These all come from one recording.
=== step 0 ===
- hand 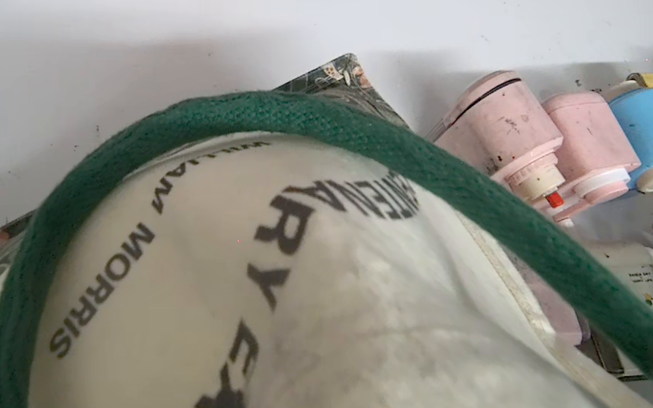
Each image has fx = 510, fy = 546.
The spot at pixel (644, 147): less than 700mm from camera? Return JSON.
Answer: {"value": true}
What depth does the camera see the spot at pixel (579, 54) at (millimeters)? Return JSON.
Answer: {"value_mm": 575}
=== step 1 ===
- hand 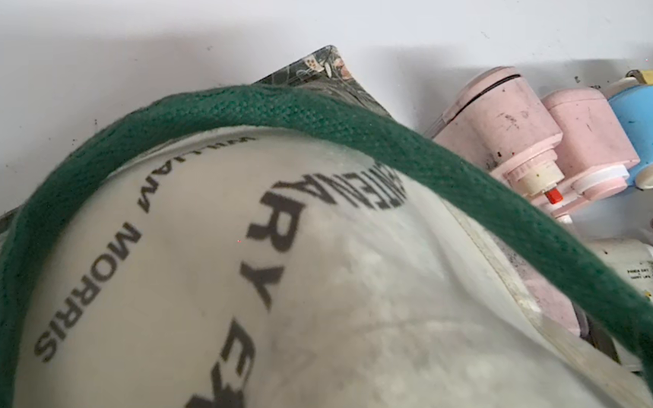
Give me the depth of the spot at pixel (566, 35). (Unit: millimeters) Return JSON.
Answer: {"value_mm": 579}
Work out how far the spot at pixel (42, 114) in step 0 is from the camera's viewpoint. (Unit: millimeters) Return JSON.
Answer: {"value_mm": 347}
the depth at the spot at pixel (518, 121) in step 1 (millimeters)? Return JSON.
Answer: {"value_mm": 373}
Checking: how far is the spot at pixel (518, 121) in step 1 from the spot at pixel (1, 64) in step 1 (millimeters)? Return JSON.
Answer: {"value_mm": 378}
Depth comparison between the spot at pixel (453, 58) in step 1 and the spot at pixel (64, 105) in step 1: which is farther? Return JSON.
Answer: {"value": "spot at pixel (453, 58) in step 1"}
